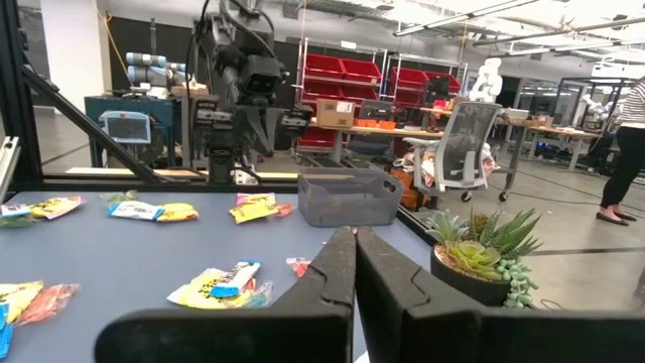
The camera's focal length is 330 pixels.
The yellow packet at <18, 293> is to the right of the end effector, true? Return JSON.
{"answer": false}

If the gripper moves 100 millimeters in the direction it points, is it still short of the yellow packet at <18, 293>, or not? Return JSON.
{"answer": true}

